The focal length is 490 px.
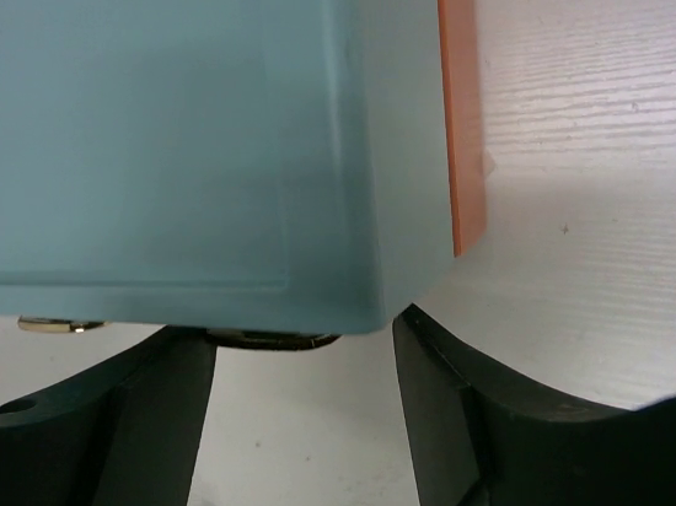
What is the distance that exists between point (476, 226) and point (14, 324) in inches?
14.30

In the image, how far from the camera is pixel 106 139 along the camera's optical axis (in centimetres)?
9.9

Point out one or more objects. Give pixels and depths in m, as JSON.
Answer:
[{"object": "gold drawer handle", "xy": [271, 340], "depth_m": 0.120}]

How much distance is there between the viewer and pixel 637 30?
0.590 feet

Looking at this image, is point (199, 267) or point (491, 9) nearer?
point (199, 267)

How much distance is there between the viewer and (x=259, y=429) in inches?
11.12

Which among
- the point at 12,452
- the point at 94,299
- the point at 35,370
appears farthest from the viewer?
the point at 35,370

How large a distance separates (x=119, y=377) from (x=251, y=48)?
6.3 centimetres

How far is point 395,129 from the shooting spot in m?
0.094

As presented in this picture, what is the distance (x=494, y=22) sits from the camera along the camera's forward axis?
0.198m

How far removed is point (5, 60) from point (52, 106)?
19mm

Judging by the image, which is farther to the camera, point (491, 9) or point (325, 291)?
point (491, 9)

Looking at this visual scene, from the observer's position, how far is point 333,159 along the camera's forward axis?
0.078 metres

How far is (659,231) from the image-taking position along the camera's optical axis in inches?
7.37

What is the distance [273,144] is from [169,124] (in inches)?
0.95

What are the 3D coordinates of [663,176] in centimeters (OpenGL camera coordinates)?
(12.2, 2.9, -18.4)

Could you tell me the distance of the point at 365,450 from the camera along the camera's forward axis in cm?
25.6

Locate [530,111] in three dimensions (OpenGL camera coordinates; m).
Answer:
(0.078, 0.058, -0.199)
